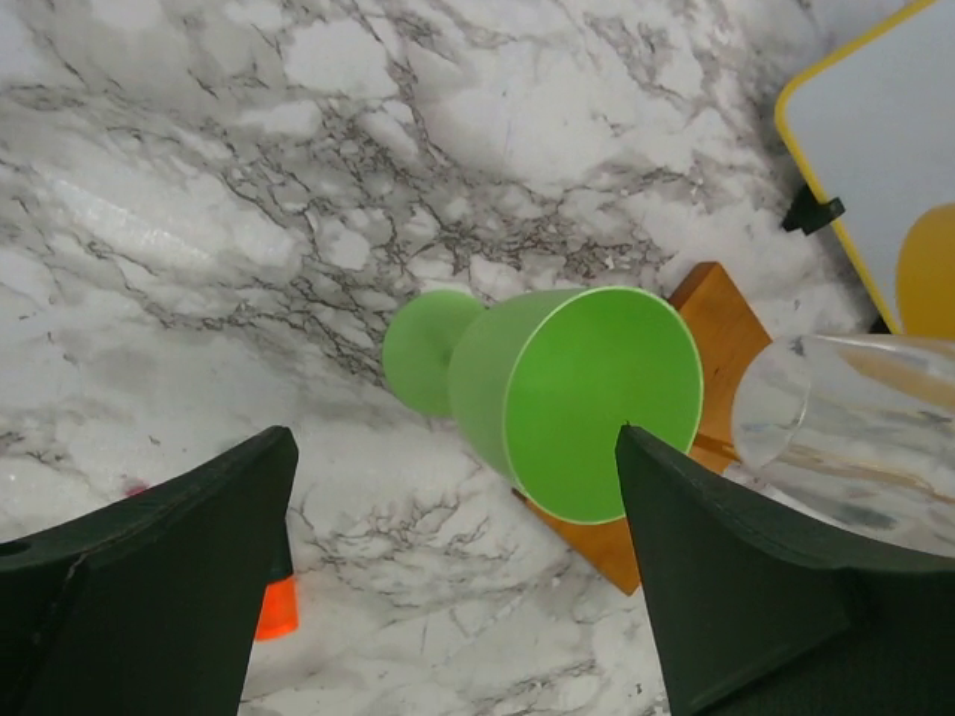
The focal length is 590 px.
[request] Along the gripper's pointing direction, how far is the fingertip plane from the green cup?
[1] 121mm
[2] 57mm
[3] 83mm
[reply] 3
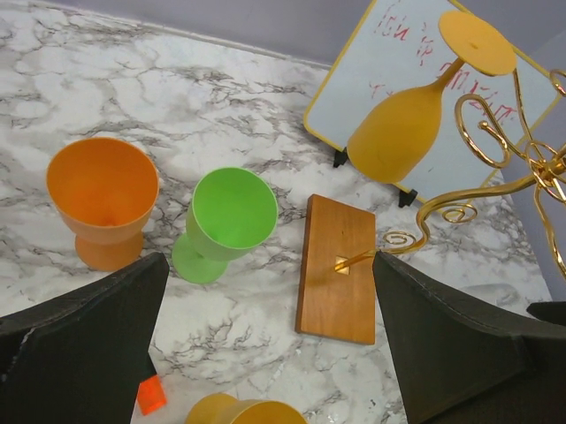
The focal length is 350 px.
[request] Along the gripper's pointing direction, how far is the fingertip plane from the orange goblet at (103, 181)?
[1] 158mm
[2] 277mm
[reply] 1
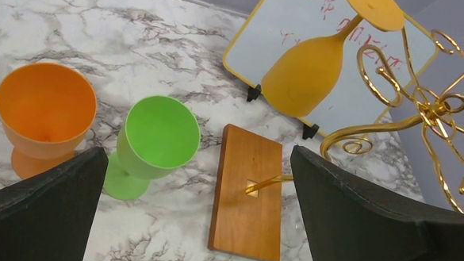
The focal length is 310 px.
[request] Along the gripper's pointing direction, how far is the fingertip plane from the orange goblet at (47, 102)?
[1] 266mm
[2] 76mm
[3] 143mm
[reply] 3
